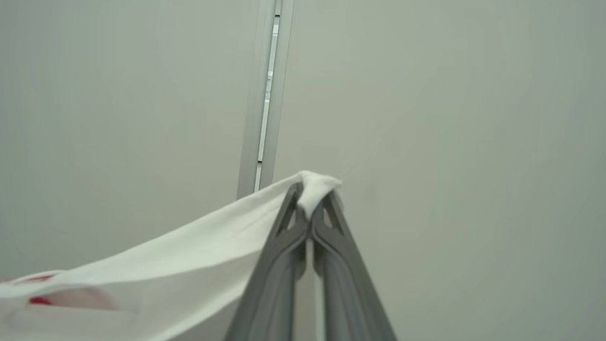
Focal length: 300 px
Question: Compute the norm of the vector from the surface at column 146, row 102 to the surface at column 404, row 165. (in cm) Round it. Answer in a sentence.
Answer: The direct distance between the surface at column 146, row 102 and the surface at column 404, row 165 works out to 48 cm.

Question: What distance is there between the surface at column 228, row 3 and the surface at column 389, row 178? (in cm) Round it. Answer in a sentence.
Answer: The segment joining the surface at column 228, row 3 and the surface at column 389, row 178 has a length of 43 cm.

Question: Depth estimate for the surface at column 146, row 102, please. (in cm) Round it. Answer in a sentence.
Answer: The range from the camera to the surface at column 146, row 102 is 54 cm.

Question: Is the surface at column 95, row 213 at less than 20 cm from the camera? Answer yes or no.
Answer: No.

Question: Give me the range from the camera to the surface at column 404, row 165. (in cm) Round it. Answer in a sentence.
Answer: Along the camera's viewing axis, the surface at column 404, row 165 is 50 cm out.

